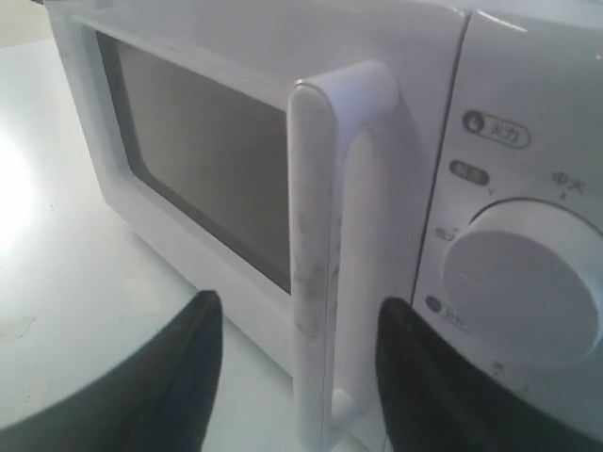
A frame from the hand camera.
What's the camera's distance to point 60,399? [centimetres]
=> 28.2 cm
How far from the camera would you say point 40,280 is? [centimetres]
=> 36.9 cm
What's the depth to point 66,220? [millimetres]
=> 436 mm
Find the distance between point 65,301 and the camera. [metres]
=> 0.349 m
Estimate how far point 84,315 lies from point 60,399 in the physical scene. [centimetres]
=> 6.8 cm
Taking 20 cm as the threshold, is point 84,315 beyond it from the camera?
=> yes
